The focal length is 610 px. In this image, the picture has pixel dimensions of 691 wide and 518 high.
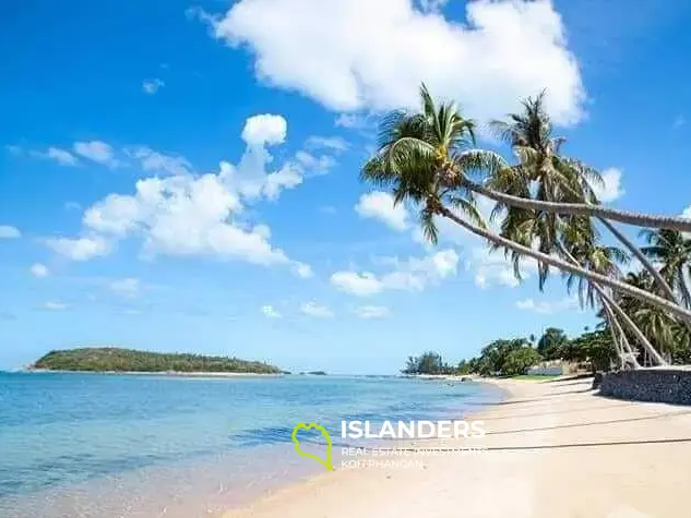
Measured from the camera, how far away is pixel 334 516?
625 cm

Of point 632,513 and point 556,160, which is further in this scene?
point 556,160

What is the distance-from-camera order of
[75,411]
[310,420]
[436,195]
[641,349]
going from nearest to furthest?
[436,195]
[310,420]
[75,411]
[641,349]

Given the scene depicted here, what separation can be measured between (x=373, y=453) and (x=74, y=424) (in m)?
12.1

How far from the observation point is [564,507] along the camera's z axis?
541 centimetres

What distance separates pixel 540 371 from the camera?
70.5m

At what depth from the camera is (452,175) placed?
13641mm

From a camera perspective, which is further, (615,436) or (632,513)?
(615,436)

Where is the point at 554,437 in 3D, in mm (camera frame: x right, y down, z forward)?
(3742, 3202, 10697)

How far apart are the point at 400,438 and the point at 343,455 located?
7.35 ft

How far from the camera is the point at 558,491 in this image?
6092 mm

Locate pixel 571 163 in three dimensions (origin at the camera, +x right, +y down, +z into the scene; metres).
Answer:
(8.35, -3.55, 21.99)

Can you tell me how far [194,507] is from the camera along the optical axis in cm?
744

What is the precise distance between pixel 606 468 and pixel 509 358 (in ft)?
241

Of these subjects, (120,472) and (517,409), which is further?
(517,409)

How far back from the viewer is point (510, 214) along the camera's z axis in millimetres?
20020

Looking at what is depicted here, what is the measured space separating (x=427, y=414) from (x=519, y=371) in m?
57.4

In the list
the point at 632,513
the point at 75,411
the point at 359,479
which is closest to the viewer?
the point at 632,513

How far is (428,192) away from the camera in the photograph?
14.5 meters

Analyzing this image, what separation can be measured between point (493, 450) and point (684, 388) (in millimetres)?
7142

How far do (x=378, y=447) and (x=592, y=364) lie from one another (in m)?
43.8

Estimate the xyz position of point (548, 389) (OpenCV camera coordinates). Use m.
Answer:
(11.48, 7.38, 33.72)

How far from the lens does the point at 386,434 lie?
1427cm
